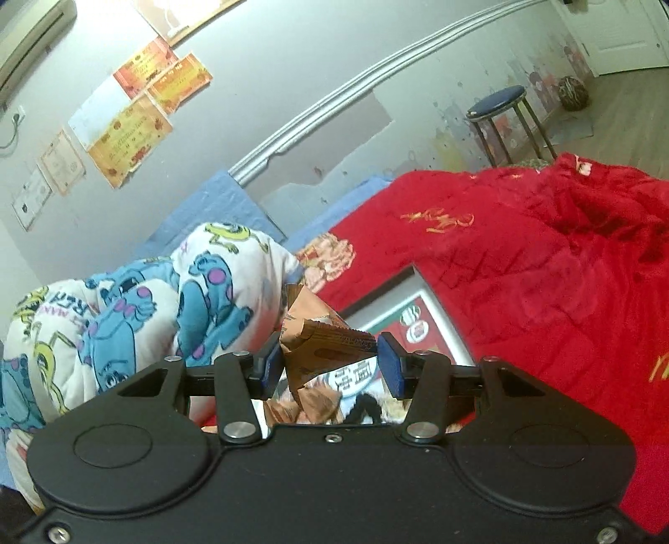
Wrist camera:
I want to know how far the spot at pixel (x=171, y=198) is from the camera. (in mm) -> 1175 mm
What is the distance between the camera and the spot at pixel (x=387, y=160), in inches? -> 52.7 in
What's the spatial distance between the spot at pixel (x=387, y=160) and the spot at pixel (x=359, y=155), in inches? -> 5.2 in
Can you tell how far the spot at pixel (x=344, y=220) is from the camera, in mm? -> 869 mm
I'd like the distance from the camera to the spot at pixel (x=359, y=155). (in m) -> 1.309 m
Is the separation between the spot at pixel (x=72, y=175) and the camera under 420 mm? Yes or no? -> no
